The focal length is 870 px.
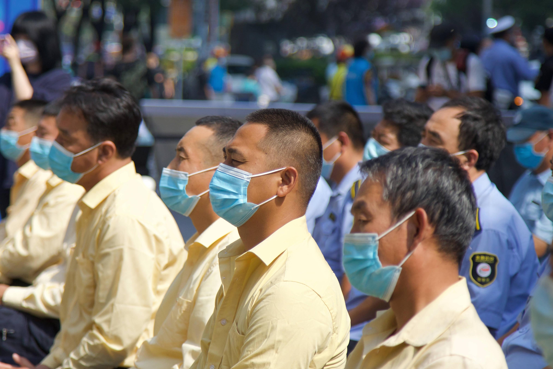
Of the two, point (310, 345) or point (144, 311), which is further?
point (144, 311)

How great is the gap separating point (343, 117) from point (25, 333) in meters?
2.35

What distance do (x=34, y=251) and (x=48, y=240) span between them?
0.09m

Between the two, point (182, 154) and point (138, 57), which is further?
point (138, 57)

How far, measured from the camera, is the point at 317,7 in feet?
122

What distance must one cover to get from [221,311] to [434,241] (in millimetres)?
769

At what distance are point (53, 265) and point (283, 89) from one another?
1952 centimetres

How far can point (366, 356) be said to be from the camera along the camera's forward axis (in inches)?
87.2

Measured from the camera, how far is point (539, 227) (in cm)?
432

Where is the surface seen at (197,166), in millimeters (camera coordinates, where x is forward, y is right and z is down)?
(3618, -330, -74)

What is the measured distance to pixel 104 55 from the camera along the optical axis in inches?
896

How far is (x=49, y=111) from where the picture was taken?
5.14 m

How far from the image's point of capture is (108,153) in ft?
13.4

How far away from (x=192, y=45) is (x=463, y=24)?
20.0 m

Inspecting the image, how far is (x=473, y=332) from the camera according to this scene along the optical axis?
6.89ft

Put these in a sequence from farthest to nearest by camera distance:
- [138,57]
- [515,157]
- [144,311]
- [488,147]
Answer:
1. [138,57]
2. [515,157]
3. [488,147]
4. [144,311]

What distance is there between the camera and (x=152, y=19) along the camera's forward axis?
25542 mm

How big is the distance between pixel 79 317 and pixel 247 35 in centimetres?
3214

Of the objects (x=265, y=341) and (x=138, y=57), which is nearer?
(x=265, y=341)

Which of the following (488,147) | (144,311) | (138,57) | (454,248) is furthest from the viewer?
(138,57)

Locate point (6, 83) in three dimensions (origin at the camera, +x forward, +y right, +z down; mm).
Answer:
(6267, -1966, -733)

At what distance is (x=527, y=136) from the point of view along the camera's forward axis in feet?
17.1

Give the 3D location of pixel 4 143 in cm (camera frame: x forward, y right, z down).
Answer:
(551, -174, -26)
